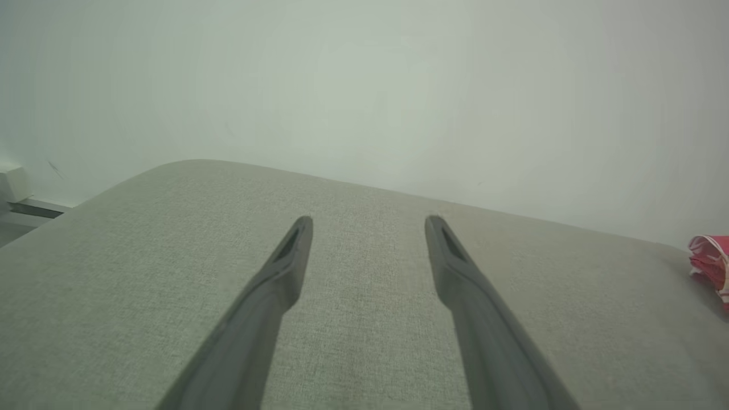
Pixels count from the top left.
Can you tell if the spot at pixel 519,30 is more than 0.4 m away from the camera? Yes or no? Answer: yes
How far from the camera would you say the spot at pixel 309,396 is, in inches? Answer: 7 in
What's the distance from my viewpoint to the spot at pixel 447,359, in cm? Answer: 21 cm
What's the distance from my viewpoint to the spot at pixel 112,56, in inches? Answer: 21 in
